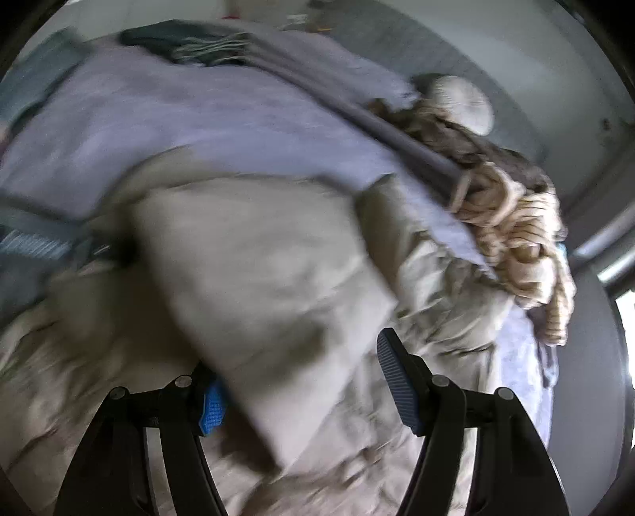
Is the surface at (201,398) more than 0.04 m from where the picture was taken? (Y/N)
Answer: Y
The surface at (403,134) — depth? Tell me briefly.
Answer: The depth is 0.406 m.
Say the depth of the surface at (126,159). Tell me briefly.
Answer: Depth: 0.156 m.
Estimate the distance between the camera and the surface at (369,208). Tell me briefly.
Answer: About 0.212 m from the camera.
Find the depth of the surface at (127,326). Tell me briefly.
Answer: About 0.101 m.
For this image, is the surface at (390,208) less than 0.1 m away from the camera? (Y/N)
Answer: N
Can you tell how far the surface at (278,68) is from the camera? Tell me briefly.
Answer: That's 0.392 m.
